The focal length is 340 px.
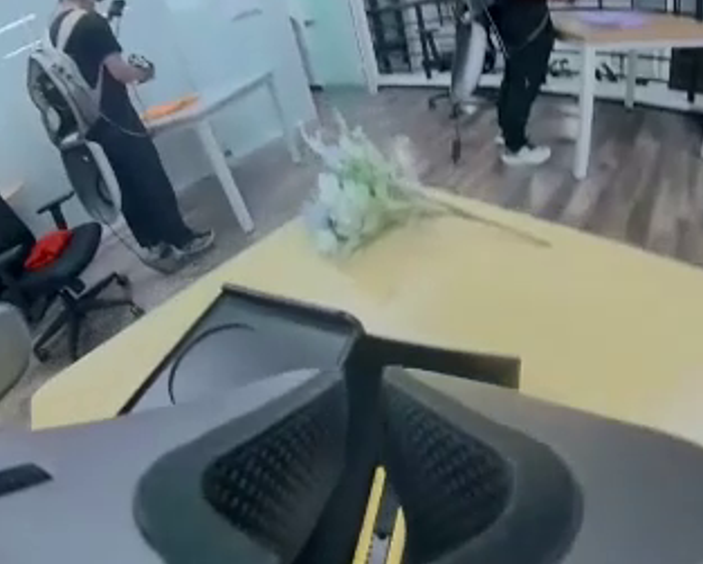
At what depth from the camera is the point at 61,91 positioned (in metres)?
1.029

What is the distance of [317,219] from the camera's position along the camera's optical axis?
372 millimetres

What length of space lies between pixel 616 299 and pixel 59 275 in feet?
5.549

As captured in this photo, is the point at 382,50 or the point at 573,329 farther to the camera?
the point at 382,50

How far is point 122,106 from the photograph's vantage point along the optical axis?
123.6 cm

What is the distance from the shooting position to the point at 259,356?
0.227 m

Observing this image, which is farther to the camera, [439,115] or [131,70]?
[439,115]

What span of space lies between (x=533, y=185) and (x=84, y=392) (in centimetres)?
179.8

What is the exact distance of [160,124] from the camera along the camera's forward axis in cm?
143.5

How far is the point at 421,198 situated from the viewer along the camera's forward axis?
15.01 inches

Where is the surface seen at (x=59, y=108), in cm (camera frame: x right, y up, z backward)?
(-131.0, 69.0, -110.9)

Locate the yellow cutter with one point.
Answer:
[362, 558]

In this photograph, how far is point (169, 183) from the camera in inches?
62.23

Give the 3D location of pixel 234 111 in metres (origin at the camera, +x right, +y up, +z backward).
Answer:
(-1.053, 1.466, -2.659)

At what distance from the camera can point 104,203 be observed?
137.7cm

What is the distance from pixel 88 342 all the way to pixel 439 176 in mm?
1996

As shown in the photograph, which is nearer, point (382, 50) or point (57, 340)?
point (57, 340)

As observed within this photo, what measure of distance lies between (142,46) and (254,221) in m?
1.693
